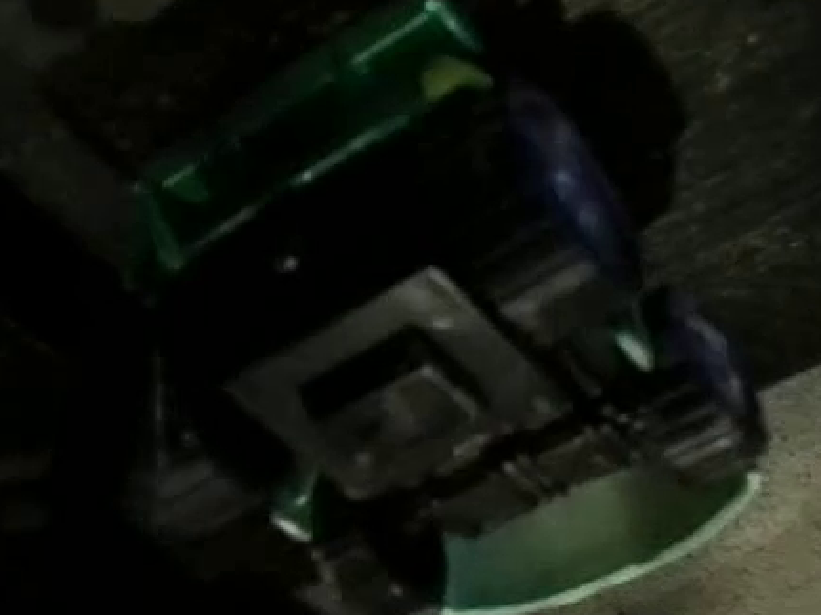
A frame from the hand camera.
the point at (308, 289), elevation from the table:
3.2 centimeters
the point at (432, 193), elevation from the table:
2.7 centimeters
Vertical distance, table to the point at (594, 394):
3.7 centimeters
